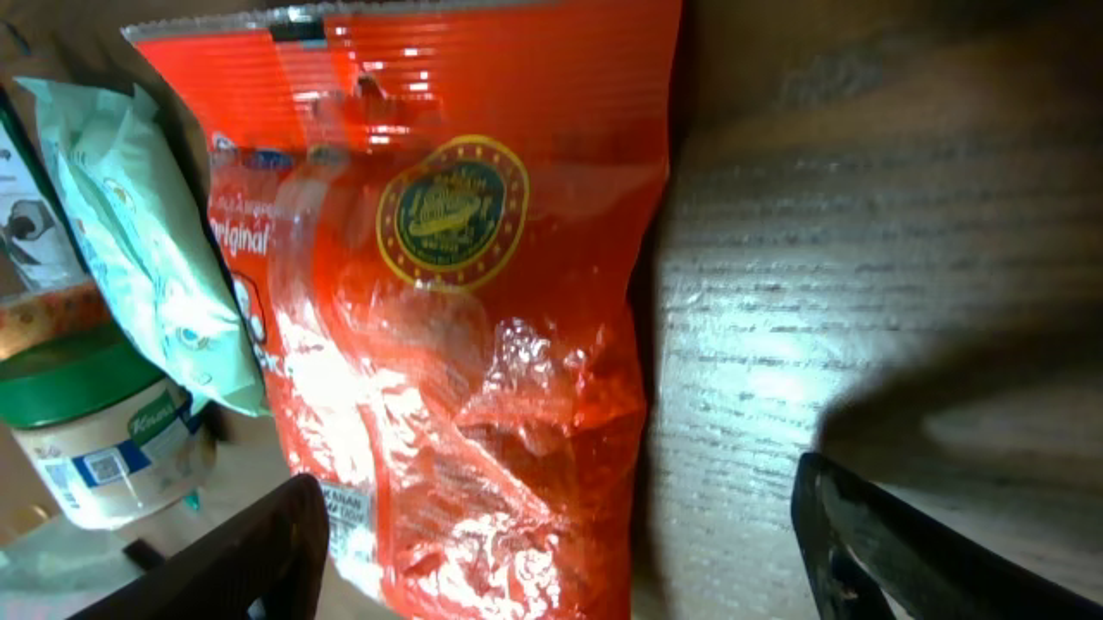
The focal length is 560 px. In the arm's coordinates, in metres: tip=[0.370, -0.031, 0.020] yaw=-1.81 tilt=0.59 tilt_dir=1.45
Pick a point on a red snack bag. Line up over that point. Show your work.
Red snack bag: pixel (438, 136)
Going straight down, the gripper lands at: (593, 456)
Offset right in the image ≈ -0.036 m
Offset up in the image ≈ 0.055 m
Image right, in the arm's axes = (cos(yaw), sin(yaw)) = (cos(-1.81), sin(-1.81)) = (-0.237, -0.972)
Image up, in the arm's axes = (-sin(yaw), cos(yaw)) = (0.972, -0.237)
Move = offset right × image right + offset up × image up = -0.036 × (-0.237, -0.972) + 0.055 × (0.972, -0.237) = (0.062, 0.022) m
Goal = tip + move = (0.370, -0.031) + (0.062, 0.022) = (0.432, -0.009) m
Length of the move = √(0.062² + 0.022²) = 0.066 m
Already lined up (within 0.02 m)? 0.066 ≥ 0.02, so no
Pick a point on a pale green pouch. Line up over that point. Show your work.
Pale green pouch: pixel (116, 178)
Going straight down, the gripper lands at: (593, 456)
Offset right in the image ≈ -0.173 m
Offset up in the image ≈ 0.028 m
Image right, in the arm's axes = (cos(yaw), sin(yaw)) = (cos(-1.81), sin(-1.81)) = (-0.237, -0.972)
Image up, in the arm's axes = (-sin(yaw), cos(yaw)) = (0.972, -0.237)
Move = offset right × image right + offset up × image up = -0.173 × (-0.237, -0.972) + 0.028 × (0.972, -0.237) = (0.068, 0.162) m
Goal = tip + move = (0.370, -0.031) + (0.068, 0.162) = (0.438, 0.131) m
Length of the move = √(0.068² + 0.162²) = 0.176 m
Already lined up (within 0.02 m)? 0.176 ≥ 0.02, so no
